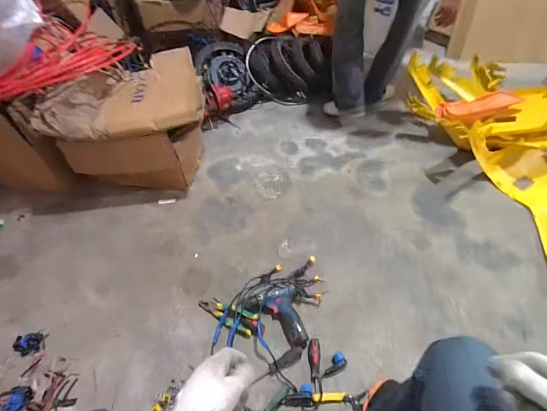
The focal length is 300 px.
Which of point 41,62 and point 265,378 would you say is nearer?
point 265,378

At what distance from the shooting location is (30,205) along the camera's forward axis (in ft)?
3.967

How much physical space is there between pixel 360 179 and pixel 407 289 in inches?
20.30

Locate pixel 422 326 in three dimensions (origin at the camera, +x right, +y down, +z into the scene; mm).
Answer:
(458, 372, 923)

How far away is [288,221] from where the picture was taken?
119.0 cm

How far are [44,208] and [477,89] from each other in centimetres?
205.6

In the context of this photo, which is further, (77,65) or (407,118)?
(407,118)

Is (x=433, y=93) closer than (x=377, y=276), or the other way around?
(x=377, y=276)

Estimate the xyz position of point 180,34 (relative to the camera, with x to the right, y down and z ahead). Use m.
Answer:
(-0.525, -0.960, 1.702)

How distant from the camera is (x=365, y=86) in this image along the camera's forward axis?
1602 mm

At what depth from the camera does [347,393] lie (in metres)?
0.816

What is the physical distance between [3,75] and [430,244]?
1.661 m

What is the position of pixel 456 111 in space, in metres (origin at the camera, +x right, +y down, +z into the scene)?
(0.842, -0.431, 1.409)

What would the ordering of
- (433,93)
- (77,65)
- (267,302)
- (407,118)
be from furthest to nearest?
(407,118)
(433,93)
(77,65)
(267,302)

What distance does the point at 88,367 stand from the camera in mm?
881

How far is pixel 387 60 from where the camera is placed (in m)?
1.437

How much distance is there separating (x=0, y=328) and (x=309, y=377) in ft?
3.517

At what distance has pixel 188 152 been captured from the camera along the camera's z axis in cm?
131.5

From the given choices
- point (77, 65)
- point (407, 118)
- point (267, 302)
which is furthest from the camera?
point (407, 118)

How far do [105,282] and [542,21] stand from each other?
2530 millimetres

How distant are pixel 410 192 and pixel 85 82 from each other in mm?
1320

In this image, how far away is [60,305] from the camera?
93.8cm

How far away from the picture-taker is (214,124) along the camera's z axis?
157.2cm
